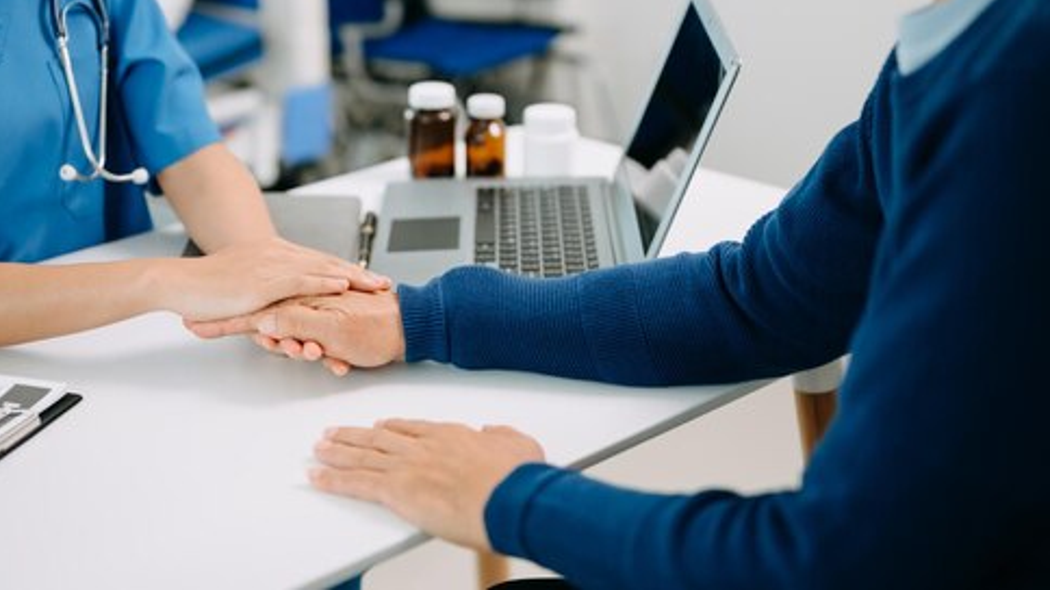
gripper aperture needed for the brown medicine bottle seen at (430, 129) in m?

Around 0.04 meters across.

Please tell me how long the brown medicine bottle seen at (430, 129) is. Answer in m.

Roughly 0.09 meters at its longest.

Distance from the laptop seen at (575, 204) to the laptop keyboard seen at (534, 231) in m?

Roughly 0.08 meters in a straight line.

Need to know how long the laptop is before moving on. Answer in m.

Around 0.36 meters, longest side.

